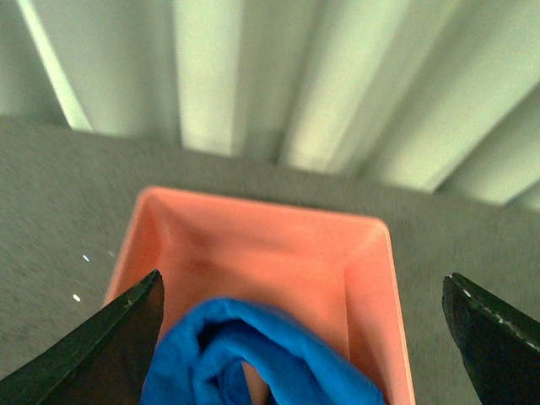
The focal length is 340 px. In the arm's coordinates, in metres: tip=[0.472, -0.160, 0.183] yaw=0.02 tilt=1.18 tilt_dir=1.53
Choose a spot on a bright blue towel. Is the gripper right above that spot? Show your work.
Bright blue towel: at (253, 353)
Where the gripper would land: (235, 395)
Gap right in the picture ~ 0.009 m
Gap up in the picture ~ 0.025 m
Picture right, in the arm's axes = (cos(yaw), sin(yaw)) = (cos(0.02), sin(0.02)) = (1.000, 0.020)
Picture up, in the arm's axes = (-sin(yaw), cos(yaw)) = (-0.020, 1.000)
Move = gap right * picture right + gap up * picture up = 0.009 * (1.000, 0.020) + 0.025 * (-0.020, 1.000) = (0.008, 0.025) m
Target = tip + move = (0.472, -0.160) + (0.008, 0.025) = (0.480, -0.135) m
Distance to move = sqrt(0.008**2 + 0.025**2) = 0.026 m
Lined up (within 0.02 m)? 0.026 >= 0.02, so no
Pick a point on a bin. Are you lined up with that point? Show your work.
Bin: at (278, 245)
Where the gripper would land: (235, 395)
Gap right in the picture ~ 0.041 m
Gap up in the picture ~ 0.161 m
Picture right, in the arm's axes = (cos(yaw), sin(yaw)) = (cos(0.02), sin(0.02)) = (1.000, 0.020)
Picture up, in the arm's axes = (-sin(yaw), cos(yaw)) = (-0.020, 1.000)
Move = gap right * picture right + gap up * picture up = 0.041 * (1.000, 0.020) + 0.161 * (-0.020, 1.000) = (0.038, 0.162) m
Target = tip + move = (0.472, -0.160) + (0.038, 0.162) = (0.510, 0.002) m
Distance to move = sqrt(0.038**2 + 0.162**2) = 0.166 m
Lined up (within 0.02 m)? 0.166 >= 0.02, so no
